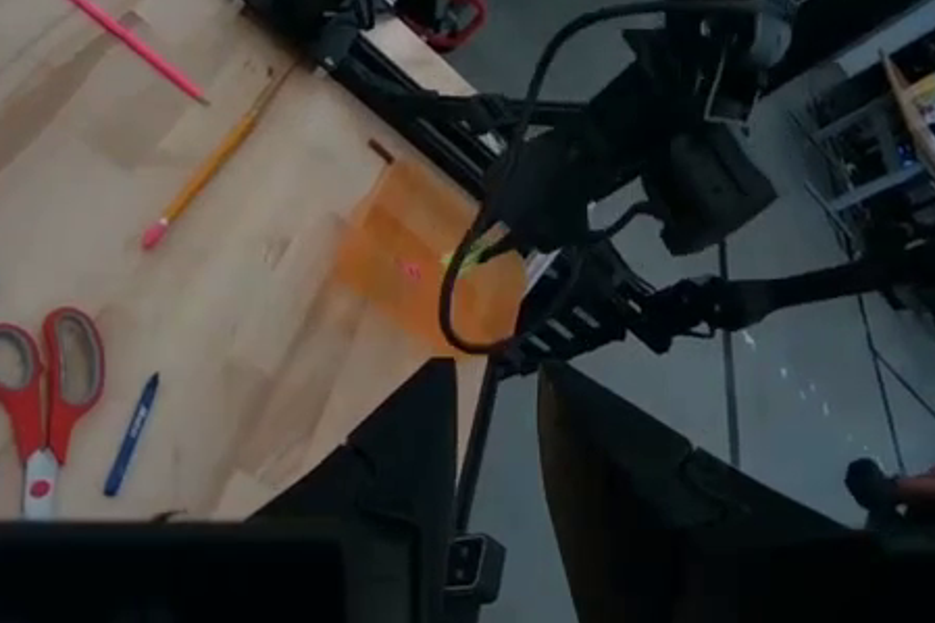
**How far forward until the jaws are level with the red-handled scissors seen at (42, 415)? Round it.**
~27 cm

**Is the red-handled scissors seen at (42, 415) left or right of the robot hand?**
left

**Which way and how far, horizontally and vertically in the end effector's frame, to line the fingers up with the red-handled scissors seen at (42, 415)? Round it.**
26 cm to the left / 17 cm down

